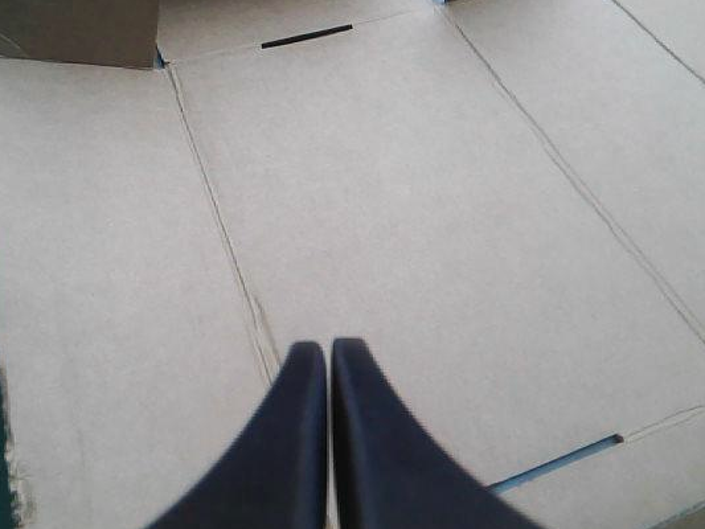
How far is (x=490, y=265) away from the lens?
1.015 ft

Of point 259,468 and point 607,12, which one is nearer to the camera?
point 259,468

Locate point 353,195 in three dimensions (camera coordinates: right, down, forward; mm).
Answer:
(1, -35, 331)

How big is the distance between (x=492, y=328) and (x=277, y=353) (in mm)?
94

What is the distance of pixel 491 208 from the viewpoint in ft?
1.08

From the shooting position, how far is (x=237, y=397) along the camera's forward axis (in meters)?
0.27

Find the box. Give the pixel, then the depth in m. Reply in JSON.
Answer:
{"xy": [406, 196], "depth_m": 0.331}

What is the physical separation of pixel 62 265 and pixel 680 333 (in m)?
0.28

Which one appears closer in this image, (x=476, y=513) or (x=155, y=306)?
(x=476, y=513)

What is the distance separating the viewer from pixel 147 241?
0.31 meters

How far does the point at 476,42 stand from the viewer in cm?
40.2

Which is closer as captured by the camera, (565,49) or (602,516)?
(602,516)

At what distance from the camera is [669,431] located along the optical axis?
269 millimetres

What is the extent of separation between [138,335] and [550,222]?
20.0cm

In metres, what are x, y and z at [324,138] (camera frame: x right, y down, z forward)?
(-0.015, -0.069, 0.352)

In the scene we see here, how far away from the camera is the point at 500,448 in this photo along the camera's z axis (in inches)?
10.33

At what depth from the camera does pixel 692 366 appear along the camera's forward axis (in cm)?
28.5
